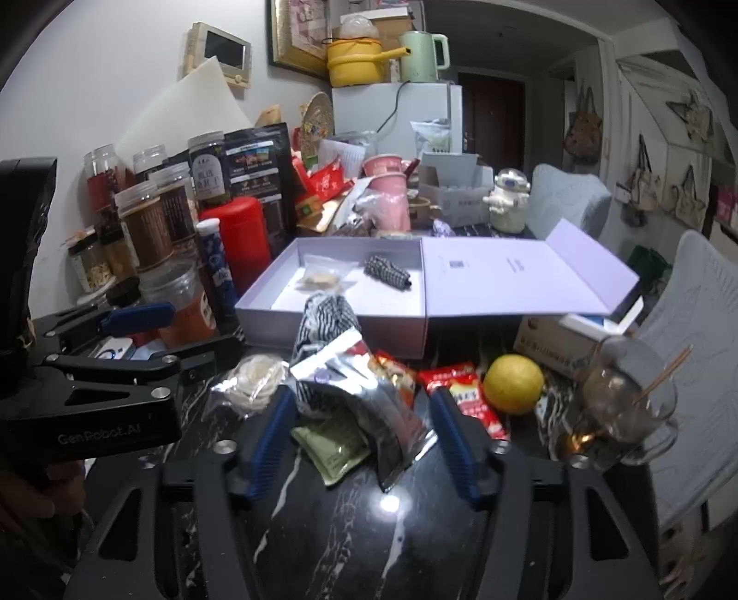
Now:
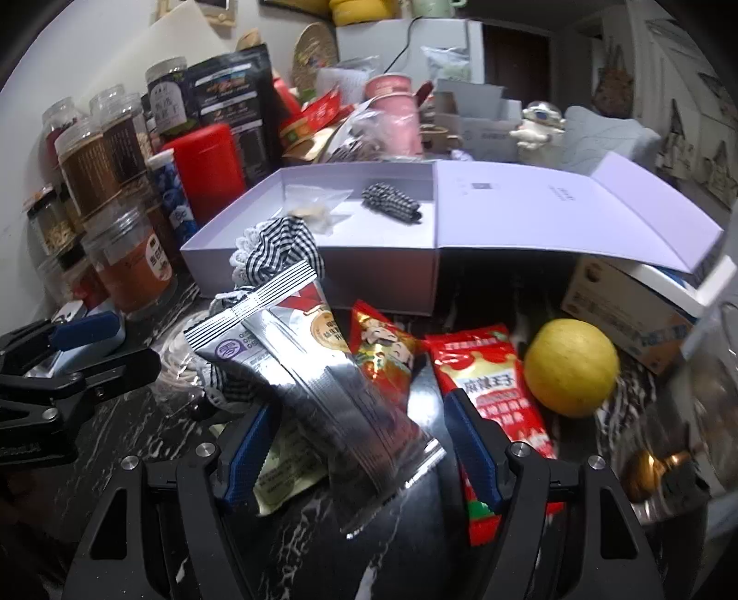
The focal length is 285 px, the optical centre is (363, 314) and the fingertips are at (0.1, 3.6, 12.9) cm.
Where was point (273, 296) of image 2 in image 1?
[340, 348]
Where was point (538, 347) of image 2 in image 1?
[490, 373]
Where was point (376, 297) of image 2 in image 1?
[385, 347]
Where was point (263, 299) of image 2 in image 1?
[335, 350]
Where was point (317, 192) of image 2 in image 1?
[330, 262]
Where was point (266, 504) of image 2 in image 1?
[329, 478]
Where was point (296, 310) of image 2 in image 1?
[355, 356]
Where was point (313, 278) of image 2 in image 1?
[360, 338]
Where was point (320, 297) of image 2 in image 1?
[367, 349]
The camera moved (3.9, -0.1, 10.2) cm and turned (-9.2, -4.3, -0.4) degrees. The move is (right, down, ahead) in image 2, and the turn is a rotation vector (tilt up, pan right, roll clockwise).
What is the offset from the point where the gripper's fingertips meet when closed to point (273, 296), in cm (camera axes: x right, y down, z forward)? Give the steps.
Same point in image 1: (340, 348)
Lens distortion: small
Corrected for the turn = (340, 348) rotated by (9.2, 4.3, 0.4) degrees = (361, 302)
Parallax in x = 361 - 273 = 88 px
Pixels from centre = 361 - 363 = -2 px
Depth = (focal length · move right - pixels from centre · move ahead) / parallax = (285 · 3.9 - (-2) · 10.2) / 88 = (1111.5 - (-20.4)) / 88 = 1131.9 / 88 = 12.9 cm
Right of the camera ≈ -4.2 cm
Down from the camera ≈ -0.9 cm
From the fingertips = (right, down, depth) - fingertips = (-4.2, -0.9, 12.9) - (0.1, 3.6, 12.9) = (-4.3, -4.5, 0.0) cm
Between the fingers? no
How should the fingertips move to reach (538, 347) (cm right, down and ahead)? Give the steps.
Same point in image 1: (490, 373)
Lens distortion: too large to triangulate
Depth by eye ≈ 13.4 cm
Right of the camera ≈ 9.6 cm
Down from the camera ≈ 1.8 cm
From the fingertips = (right, down, depth) - fingertips = (9.6, 1.8, 13.4) - (0.1, 3.6, 12.9) = (9.5, -1.8, 0.5) cm
Between the fingers? no
